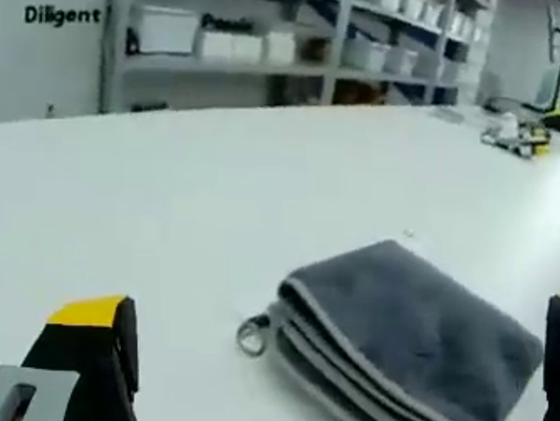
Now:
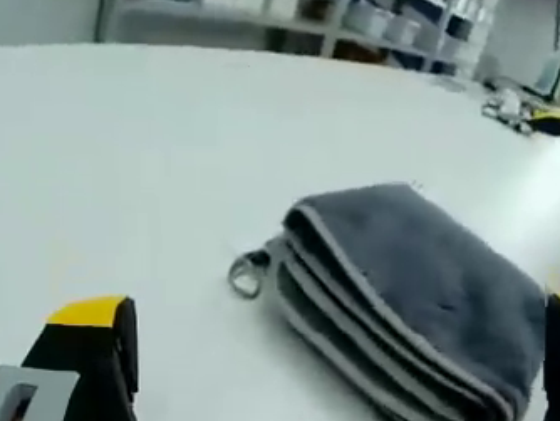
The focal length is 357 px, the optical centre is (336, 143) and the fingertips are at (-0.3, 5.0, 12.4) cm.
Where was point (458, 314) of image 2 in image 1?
[433, 360]
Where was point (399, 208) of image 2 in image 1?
[384, 268]
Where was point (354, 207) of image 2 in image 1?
[341, 272]
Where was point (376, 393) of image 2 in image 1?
out of view
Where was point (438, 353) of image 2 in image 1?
[410, 397]
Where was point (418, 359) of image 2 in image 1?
[394, 403]
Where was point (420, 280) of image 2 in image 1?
[398, 333]
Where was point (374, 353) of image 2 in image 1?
[358, 398]
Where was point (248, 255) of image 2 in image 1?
[253, 319]
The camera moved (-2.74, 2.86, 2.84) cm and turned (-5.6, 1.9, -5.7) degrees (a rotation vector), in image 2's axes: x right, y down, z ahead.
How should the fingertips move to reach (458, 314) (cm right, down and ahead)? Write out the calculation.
Match in image 1: (433, 360)
Lens distortion: large, but it has little effect on this depth
Without the rotation = (433, 360) rotated by (5.6, -1.9, 5.7) degrees = (397, 321)
Disparity in x = 397 - 458 = -61 px
Pixels from centre = 397 - 336 = 61 px
Depth = (focal length × move right - pixels from centre × move ahead) / disparity = (357 × (-2.74) - 61 × 2.84) / (-61) = (-978.18 - 173.24) / (-61) = -1151.42 / (-61) = 18.9 cm
Right of the camera ≈ 7.4 cm
Down from the camera ≈ 10.4 cm
Offset = (right, down, depth) - fingertips = (7.4, 10.4, 18.9) - (-0.3, 5.0, 12.4) = (7.7, 5.4, 6.5) cm
Is that point where the fingertips would close? no
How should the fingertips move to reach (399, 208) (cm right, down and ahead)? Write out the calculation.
Match in image 1: (384, 268)
Lens distortion: small
Without the rotation = (384, 268) rotated by (5.6, -1.9, 5.7) degrees = (360, 233)
Disparity in x = 360 - 399 = -39 px
Pixels from centre = 360 - 336 = 24 px
Depth = (focal length × move right - pixels from centre × move ahead) / disparity = (357 × (-2.74) - 24 × 2.84) / (-39) = (-978.18 - 68.16) / (-39) = -1046.34 / (-39) = 26.8 cm
Right of the camera ≈ 4.9 cm
Down from the camera ≈ 5.0 cm
Offset = (right, down, depth) - fingertips = (4.9, 5.0, 26.8) - (-0.3, 5.0, 12.4) = (5.2, 0.0, 14.4) cm
Is that point where the fingertips would close? no
